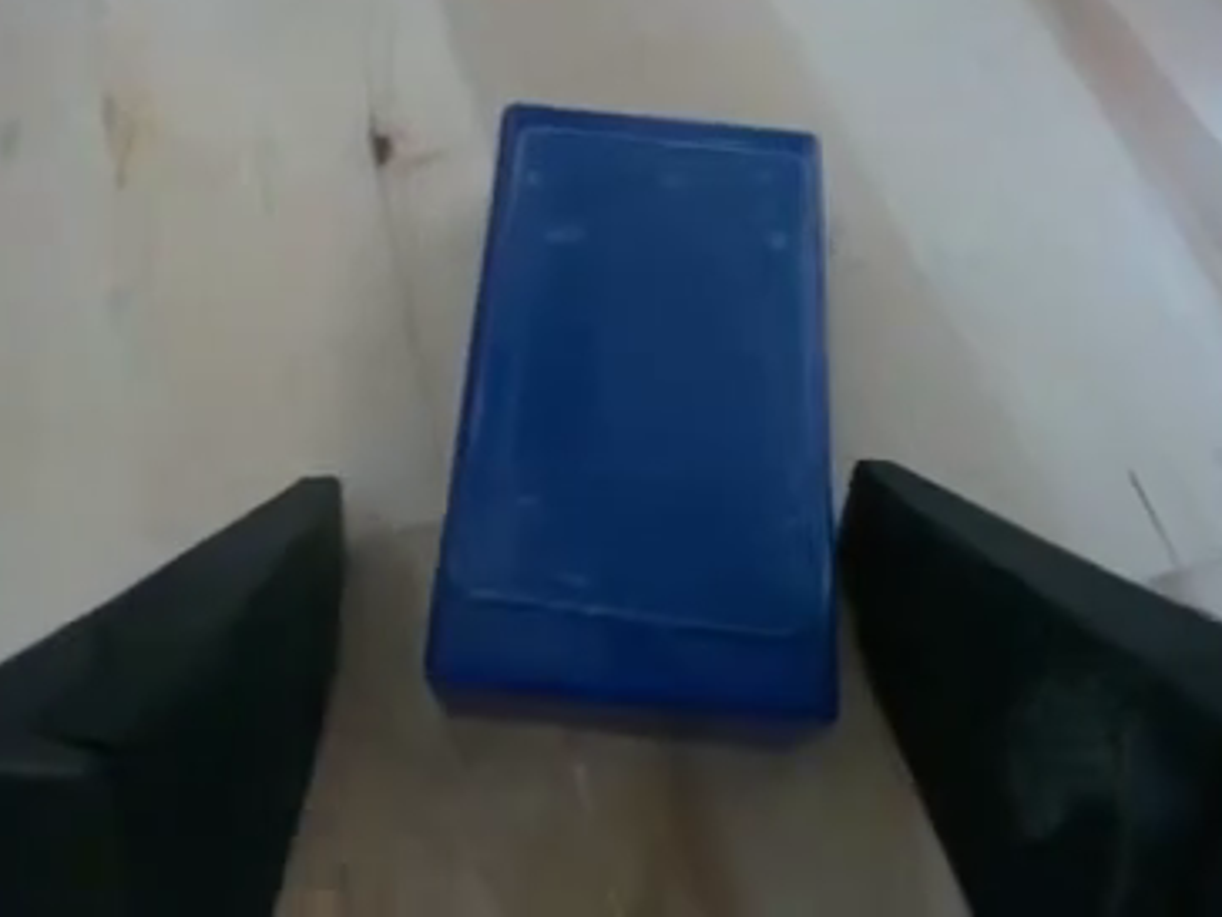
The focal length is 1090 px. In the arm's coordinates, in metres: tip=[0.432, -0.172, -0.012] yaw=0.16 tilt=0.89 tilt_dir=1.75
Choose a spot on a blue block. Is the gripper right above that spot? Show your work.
Blue block: at (639, 542)
Spot straight below the gripper: (608, 513)
Offset right in the picture ≈ 0.001 m
Offset up in the picture ≈ -0.010 m
Picture right, in the arm's axes = (cos(yaw), sin(yaw)) = (cos(0.16), sin(0.16)) = (0.987, 0.159)
Picture up, in the arm's axes = (-sin(yaw), cos(yaw)) = (-0.159, 0.987)
Move = offset right × picture right + offset up × picture up = 0.001 × (0.987, 0.159) + (-0.010) × (-0.159, 0.987) = (0.003, -0.010) m
Goal = tip + move = (0.432, -0.172) + (0.003, -0.010) = (0.435, -0.182) m
Length of the move = √(0.003² + (-0.010)²) = 0.010 m
Lined up (within 0.02 m)? 0.010 < 0.02, so yes
